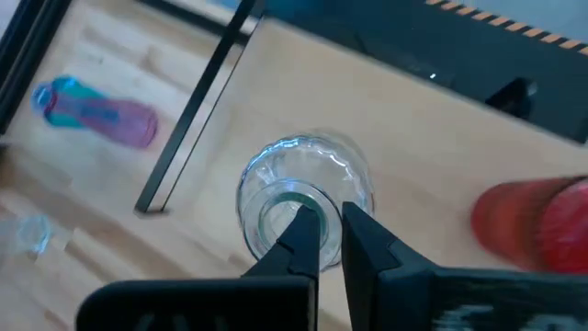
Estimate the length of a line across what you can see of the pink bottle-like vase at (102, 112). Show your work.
Physical span ≈ 4.8 cm
Edges: (96, 131), (107, 98)
Span in pixels = sqrt((107 - 96)^2 + (131 - 98)^2) = 35 px
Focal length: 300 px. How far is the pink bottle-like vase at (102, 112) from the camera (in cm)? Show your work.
Distance from the camera = focal length * physical span / span in pixels = 300 * 4.8 / 35 = 41.1 cm
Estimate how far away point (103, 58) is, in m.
0.491
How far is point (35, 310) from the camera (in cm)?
47.0
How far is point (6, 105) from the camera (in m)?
0.513
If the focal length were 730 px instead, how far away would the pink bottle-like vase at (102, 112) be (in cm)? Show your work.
Distance from the camera = focal length * physical span / span in pixels = 730 * 4.8 / 35 = 100.1 cm
